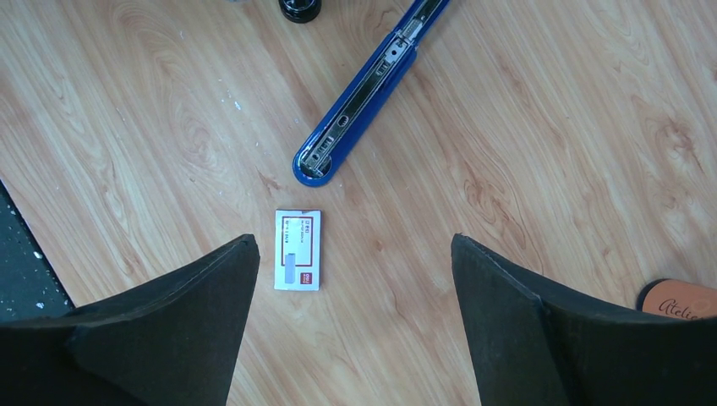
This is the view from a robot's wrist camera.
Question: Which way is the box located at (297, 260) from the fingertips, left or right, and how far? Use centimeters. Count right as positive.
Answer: -4.4

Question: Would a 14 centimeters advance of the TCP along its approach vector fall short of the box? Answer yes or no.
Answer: No

